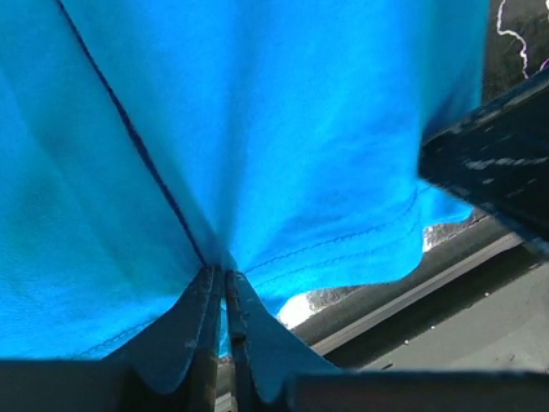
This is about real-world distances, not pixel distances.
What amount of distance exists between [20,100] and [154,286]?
0.060 m

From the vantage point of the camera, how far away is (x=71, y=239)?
0.122 meters

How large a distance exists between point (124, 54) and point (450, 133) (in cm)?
9.0

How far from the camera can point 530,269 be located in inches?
8.67

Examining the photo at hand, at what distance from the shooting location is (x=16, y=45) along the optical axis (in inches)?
3.87

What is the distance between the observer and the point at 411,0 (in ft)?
0.410

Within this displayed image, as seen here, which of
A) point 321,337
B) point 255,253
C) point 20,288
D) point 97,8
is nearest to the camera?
point 97,8

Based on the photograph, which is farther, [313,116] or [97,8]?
[313,116]

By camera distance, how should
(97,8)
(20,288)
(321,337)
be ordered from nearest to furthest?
(97,8), (20,288), (321,337)

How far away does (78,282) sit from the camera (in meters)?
0.127

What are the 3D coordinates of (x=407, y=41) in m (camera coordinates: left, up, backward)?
(-0.033, 0.041, -0.130)

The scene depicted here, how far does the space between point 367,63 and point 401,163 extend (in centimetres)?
3.1

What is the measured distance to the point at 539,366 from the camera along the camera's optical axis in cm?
26.4

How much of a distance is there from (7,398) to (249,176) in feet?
0.339

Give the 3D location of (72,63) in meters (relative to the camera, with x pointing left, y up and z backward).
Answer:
(0.043, 0.030, -0.104)

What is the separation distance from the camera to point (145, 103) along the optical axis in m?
0.113

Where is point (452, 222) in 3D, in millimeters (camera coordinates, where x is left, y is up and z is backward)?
(-65, -6, -190)

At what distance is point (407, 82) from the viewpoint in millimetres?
135

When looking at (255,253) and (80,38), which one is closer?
(80,38)

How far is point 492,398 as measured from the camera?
34mm

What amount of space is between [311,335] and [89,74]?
0.134 meters

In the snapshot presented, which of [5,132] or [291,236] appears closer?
[5,132]

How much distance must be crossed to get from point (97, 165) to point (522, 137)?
102mm
